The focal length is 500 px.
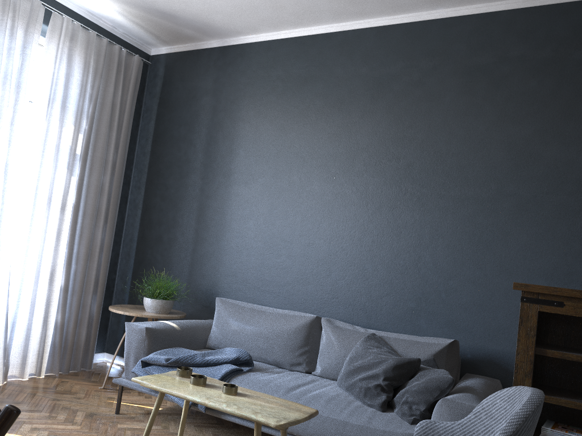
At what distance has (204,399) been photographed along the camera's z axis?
1976mm

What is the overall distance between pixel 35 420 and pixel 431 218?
2.76m

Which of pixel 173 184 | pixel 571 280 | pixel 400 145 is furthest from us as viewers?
pixel 173 184

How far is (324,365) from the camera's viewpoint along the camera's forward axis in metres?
3.19

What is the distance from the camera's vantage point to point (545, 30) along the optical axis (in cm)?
317

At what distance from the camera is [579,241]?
294 centimetres

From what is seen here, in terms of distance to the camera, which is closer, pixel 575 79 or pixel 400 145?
pixel 575 79

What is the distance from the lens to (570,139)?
3026 mm

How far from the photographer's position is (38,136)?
376 cm

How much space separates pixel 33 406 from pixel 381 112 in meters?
3.07

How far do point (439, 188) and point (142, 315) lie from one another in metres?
2.29

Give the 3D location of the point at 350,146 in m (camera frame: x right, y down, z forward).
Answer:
(0.44, -0.59, 3.73)

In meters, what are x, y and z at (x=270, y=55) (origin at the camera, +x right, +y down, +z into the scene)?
(-0.17, -1.42, 4.19)

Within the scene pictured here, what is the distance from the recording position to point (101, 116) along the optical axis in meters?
4.24

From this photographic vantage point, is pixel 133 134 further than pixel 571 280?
Yes

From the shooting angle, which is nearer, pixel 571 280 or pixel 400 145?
pixel 571 280

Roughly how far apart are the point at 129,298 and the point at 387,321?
8.04 ft

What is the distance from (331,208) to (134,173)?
2.10 m

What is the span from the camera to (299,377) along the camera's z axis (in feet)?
10.3

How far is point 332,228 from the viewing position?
3717mm

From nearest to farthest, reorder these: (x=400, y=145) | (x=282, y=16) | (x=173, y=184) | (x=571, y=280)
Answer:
(x=571, y=280)
(x=400, y=145)
(x=282, y=16)
(x=173, y=184)

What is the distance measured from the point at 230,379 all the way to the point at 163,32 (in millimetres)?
3111

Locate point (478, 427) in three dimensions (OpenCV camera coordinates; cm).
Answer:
(69, 74, 184)
